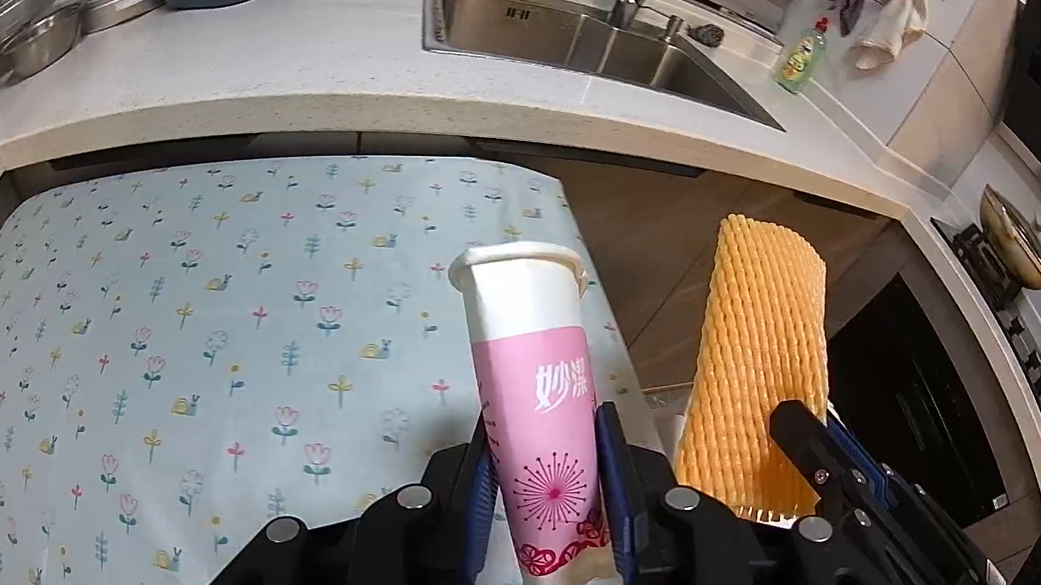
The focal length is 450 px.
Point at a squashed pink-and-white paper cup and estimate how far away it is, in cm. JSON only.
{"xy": [519, 289], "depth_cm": 9.8}
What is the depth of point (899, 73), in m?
0.673
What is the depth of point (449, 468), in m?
0.090
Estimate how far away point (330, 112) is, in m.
0.343
